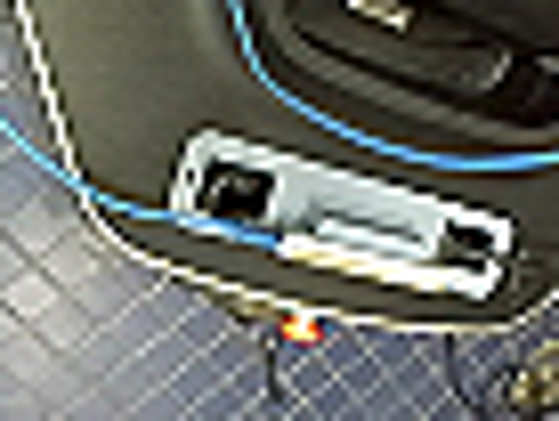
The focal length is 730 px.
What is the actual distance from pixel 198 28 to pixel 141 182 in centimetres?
8.5

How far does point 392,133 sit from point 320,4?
0.090 meters

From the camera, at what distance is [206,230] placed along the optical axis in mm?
395

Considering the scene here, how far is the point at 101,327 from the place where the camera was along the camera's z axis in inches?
30.99

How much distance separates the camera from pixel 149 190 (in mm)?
388

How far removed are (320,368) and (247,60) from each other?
58.5cm

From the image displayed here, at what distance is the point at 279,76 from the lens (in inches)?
15.45

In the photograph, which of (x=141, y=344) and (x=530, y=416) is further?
(x=530, y=416)

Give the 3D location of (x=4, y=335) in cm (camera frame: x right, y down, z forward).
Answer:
(-28.3, 12.9, 75.6)

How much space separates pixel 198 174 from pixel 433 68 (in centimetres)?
18.0

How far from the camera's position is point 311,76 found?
40.1 centimetres

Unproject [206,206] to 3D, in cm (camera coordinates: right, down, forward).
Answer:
(-3.9, -0.2, 39.4)

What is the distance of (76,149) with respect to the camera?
0.372 m

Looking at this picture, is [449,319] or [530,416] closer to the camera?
[449,319]

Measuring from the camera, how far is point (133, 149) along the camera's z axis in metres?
0.380

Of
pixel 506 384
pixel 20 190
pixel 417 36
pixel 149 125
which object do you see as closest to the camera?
pixel 149 125

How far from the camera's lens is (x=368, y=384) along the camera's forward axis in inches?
36.81
